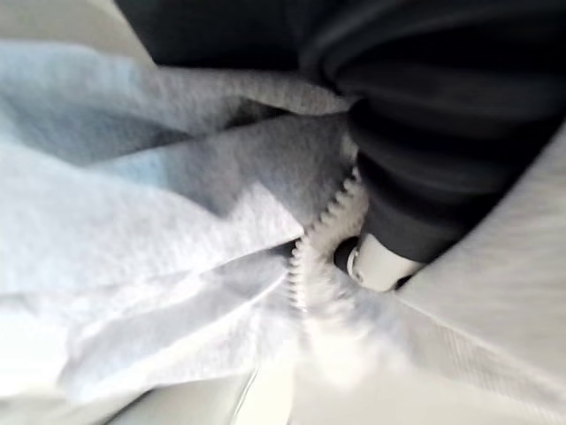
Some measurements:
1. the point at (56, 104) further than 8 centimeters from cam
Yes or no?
yes
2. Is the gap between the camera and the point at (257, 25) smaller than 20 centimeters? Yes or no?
yes
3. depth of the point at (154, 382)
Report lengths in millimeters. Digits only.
137
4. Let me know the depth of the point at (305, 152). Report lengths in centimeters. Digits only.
11.0
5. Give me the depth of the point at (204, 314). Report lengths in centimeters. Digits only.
12.7
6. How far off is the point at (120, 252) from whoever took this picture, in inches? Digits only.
4.0
